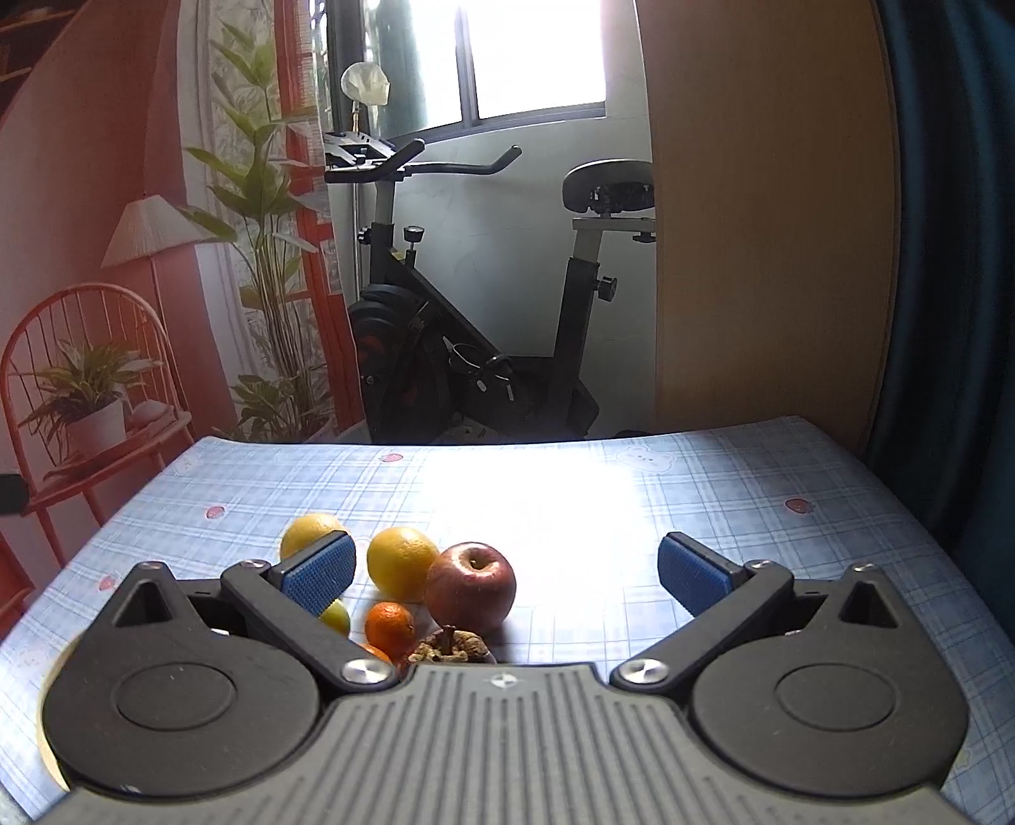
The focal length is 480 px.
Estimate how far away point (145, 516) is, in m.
0.460
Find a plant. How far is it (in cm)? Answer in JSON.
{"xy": [93, 376], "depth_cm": 67.0}
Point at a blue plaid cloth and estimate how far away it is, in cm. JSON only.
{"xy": [579, 516], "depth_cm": 42.2}
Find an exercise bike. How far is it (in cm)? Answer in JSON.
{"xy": [431, 374], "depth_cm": 128.4}
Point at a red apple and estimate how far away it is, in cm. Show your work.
Location: (470, 588)
Opposite edges: (426, 576), (514, 596)
Size in pixels = √((514 − 426)² + (596 − 576)²) = 90 px
Real size ≈ 5.9 cm
Distance from the camera = focal length × real size ÷ size in pixels = 480 × 5.9 ÷ 90 = 31.5 cm
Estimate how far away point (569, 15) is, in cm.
104.6
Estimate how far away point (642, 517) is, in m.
0.410
